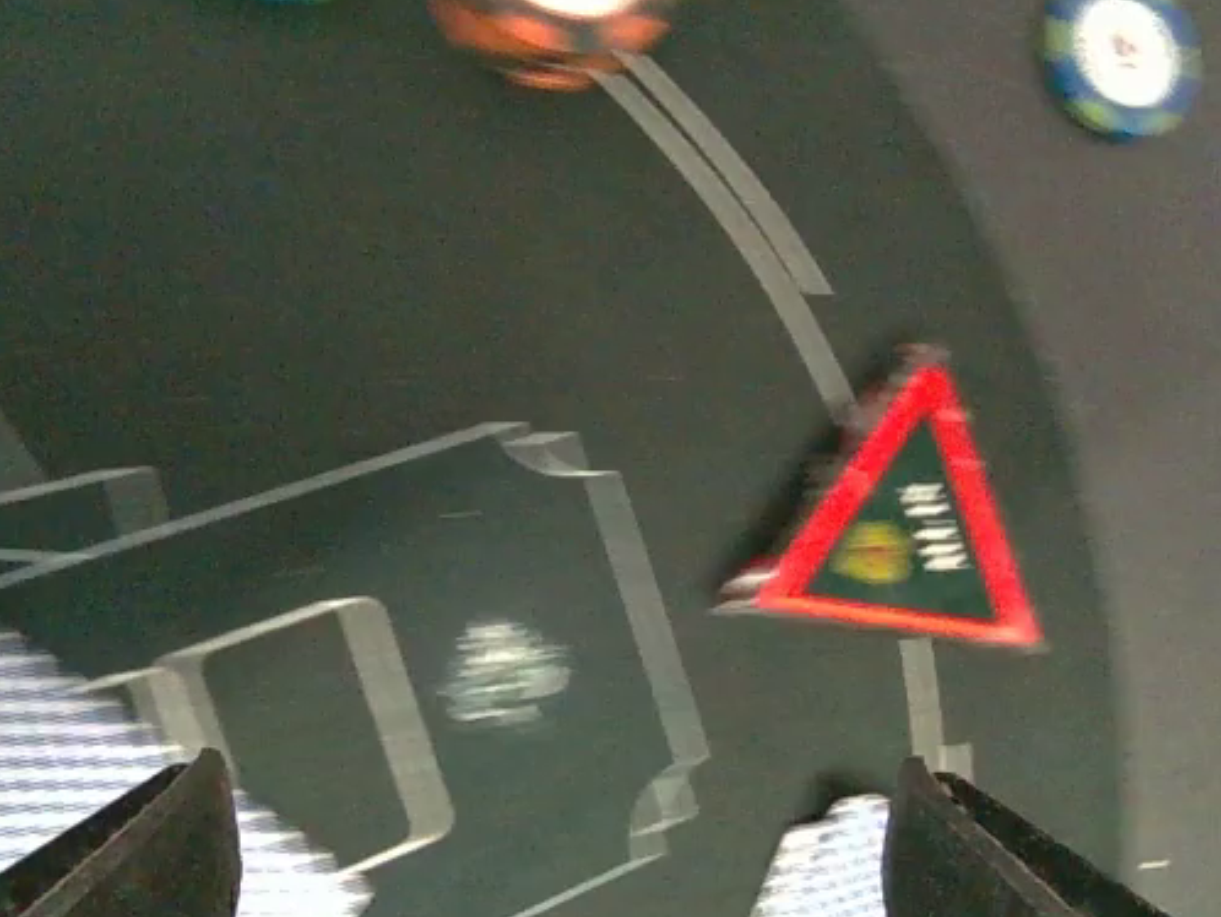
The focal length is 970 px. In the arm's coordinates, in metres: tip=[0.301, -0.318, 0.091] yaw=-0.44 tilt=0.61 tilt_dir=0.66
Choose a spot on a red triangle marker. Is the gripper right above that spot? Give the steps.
Red triangle marker: at (901, 547)
Going straight down, the gripper lands at: (430, 710)
Error right in the image: about 0.090 m
Error up in the image: about 0.030 m
Image right, in the arm's axes = (cos(yaw), sin(yaw)) = (cos(-0.44), sin(-0.44)) = (0.905, -0.426)
Image up, in the arm's axes = (-sin(yaw), cos(yaw)) = (0.426, 0.905)
Move = error right * image right + error up * image up = 0.090 * (0.905, -0.426) + 0.030 * (0.426, 0.905) = (0.094, -0.011) m
New position = tip + move = (0.301, -0.318) + (0.094, -0.011) = (0.395, -0.329) m
Length of the move = sqrt(0.094^2 + (-0.011)^2) = 0.095 m
Lined up (within 0.02 m)? 0.095 >= 0.02, so no
